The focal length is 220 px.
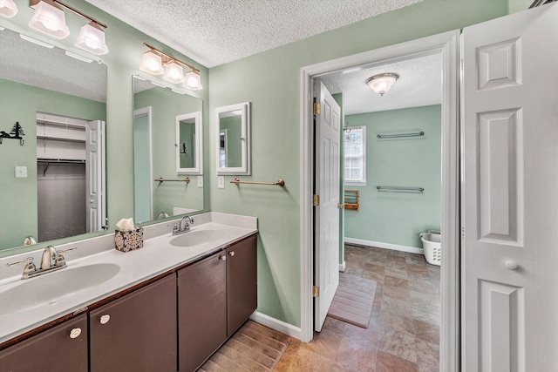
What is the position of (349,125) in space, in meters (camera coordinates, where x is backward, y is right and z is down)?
(-3.98, 1.29, -1.12)

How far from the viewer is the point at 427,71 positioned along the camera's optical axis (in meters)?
2.20

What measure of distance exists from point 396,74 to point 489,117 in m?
1.49

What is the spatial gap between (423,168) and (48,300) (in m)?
4.27

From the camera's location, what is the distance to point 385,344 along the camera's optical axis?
1.71 meters

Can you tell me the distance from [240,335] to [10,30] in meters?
2.37

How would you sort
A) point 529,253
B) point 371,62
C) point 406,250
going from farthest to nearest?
point 406,250 > point 371,62 > point 529,253

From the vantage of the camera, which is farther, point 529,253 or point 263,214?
point 263,214

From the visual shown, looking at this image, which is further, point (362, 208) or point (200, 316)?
point (362, 208)

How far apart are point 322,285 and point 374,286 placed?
1065mm

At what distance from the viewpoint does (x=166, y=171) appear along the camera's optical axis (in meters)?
1.88

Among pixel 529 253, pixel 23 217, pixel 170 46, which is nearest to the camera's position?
pixel 529 253

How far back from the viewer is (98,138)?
141 cm

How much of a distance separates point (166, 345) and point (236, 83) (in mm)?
2004

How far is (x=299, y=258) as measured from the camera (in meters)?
1.75

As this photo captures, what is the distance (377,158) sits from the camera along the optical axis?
12.4ft

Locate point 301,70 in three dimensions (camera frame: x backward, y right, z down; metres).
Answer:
(-1.67, 0.17, -0.89)

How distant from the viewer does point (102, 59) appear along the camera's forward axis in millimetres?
1412

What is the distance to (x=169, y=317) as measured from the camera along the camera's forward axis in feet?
3.94

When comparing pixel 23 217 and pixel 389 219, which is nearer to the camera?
pixel 23 217

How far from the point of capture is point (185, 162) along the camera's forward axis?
202 cm

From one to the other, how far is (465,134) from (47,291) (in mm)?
2227

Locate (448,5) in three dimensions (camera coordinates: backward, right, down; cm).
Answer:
(-124, 97, -104)
